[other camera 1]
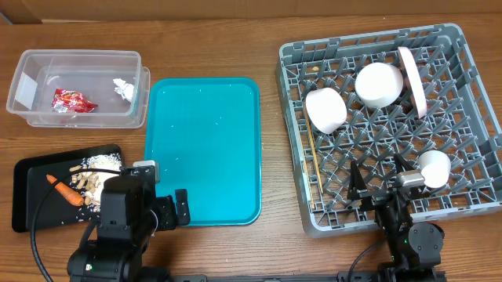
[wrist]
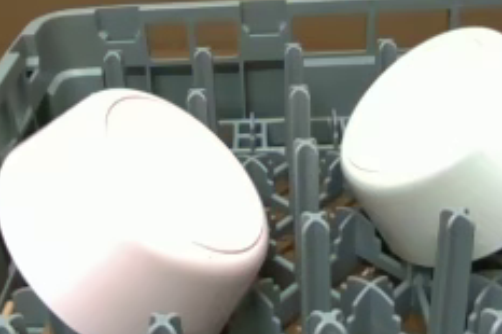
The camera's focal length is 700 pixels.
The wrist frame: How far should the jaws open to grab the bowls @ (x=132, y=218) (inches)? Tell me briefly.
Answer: The width across the bowls @ (x=132, y=218) works out to 4.1 inches.
